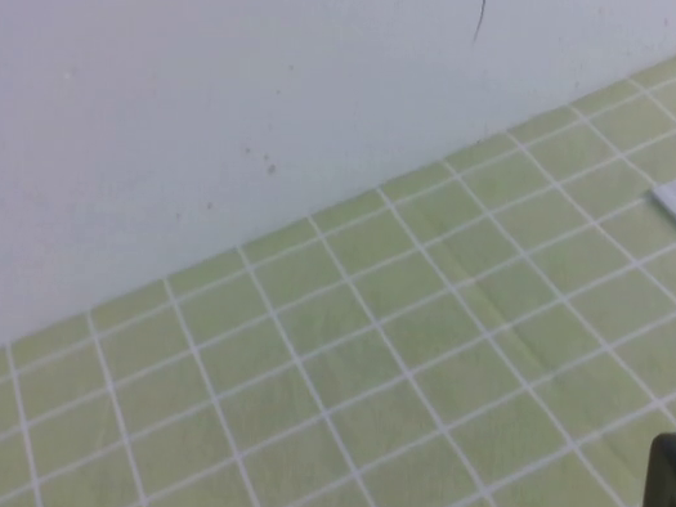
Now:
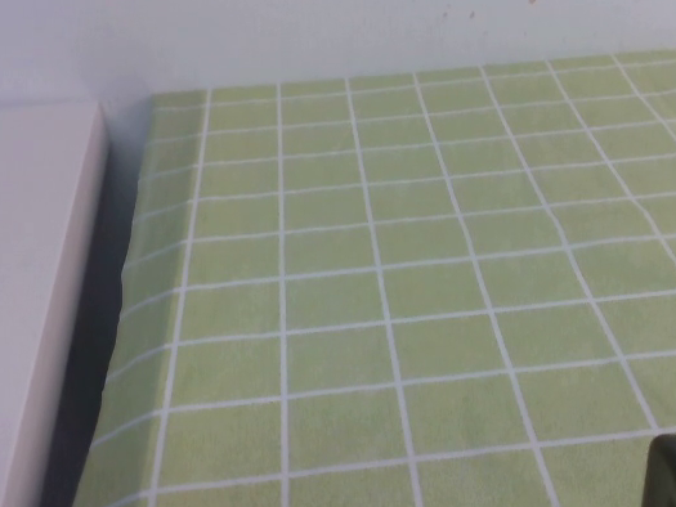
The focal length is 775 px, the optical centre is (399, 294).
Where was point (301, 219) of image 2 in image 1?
out of view
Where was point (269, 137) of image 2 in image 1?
[15, 447]
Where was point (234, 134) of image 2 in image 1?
out of view
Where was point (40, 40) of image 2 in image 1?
out of view
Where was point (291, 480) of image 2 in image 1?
out of view
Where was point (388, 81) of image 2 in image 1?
[139, 302]
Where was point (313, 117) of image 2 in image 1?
[62, 394]
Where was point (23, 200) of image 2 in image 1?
out of view
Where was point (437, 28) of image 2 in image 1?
[174, 228]
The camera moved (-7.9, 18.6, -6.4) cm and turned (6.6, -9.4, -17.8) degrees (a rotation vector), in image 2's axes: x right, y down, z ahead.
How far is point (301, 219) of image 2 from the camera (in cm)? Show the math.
Same point in image 1: out of view, so can't triangulate
Depth ≈ 44.9 cm
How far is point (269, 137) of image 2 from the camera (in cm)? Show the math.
Same point in image 1: (15, 447)
Lens distortion: small
Corrected for the turn = (15, 447) rotated by (-6.6, 9.4, 17.8) degrees = (116, 426)
Parallax in y = 426 - 137 = 289 px
Pixels from centre = 426 - 294 = 132 px
Depth = (focal length · move down - pixels from centre · move ahead) / parallax = (775 · 18.6 - 132 · (-6.4)) / 289 = (14415 - (-844.8)) / 289 = 15259.8 / 289 = 52.8 cm
